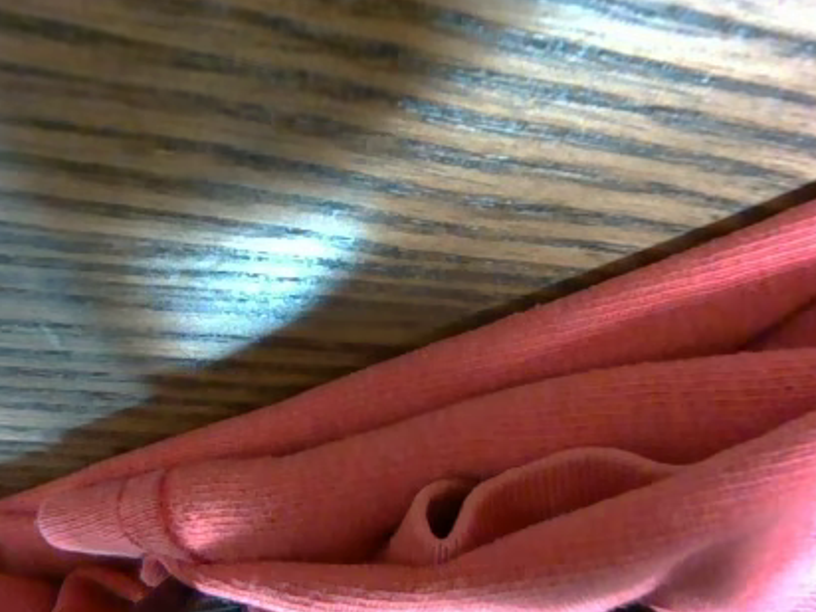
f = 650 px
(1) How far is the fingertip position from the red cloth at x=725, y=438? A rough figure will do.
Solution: 2 inches
